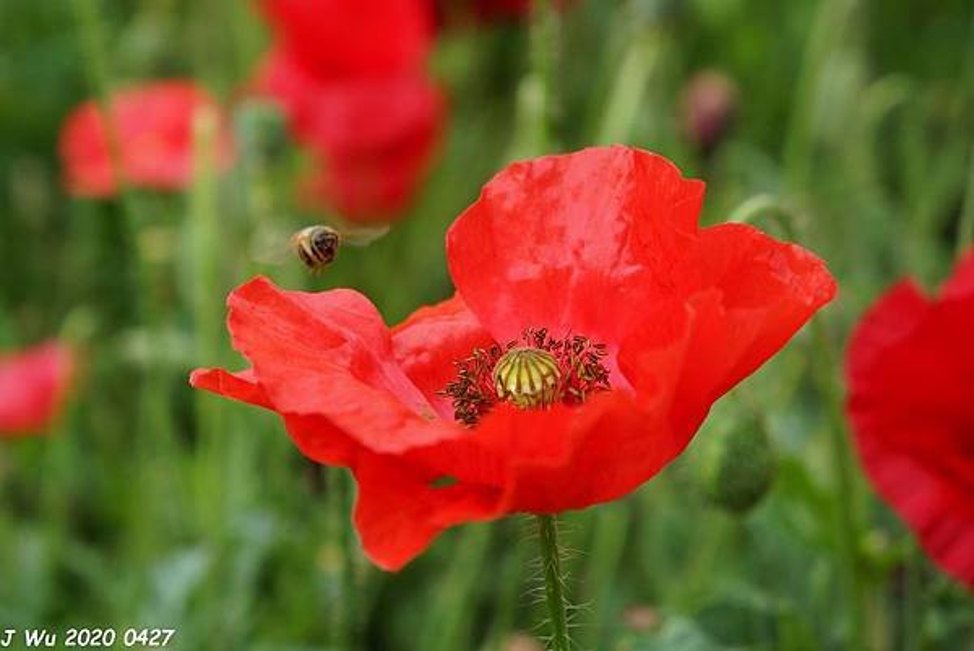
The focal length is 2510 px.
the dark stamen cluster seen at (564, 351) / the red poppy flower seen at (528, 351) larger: red poppy flower
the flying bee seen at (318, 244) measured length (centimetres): 1.9
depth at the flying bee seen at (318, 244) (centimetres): 34.3
